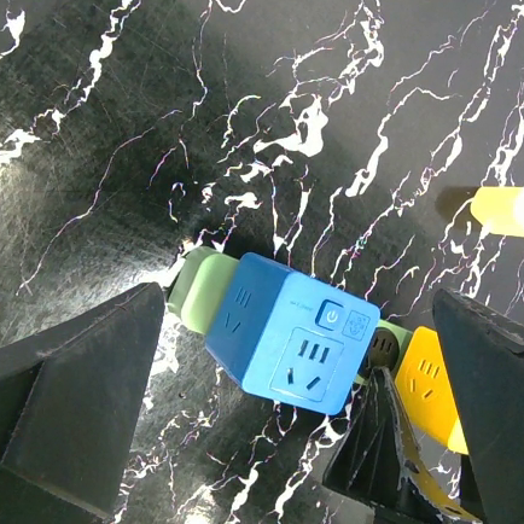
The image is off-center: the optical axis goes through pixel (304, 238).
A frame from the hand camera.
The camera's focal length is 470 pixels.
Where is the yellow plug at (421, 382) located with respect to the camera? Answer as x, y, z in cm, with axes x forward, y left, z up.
(30.2, -7.5, -9.2)
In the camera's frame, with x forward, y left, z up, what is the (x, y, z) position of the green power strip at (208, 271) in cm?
(27.0, 5.5, -1.9)
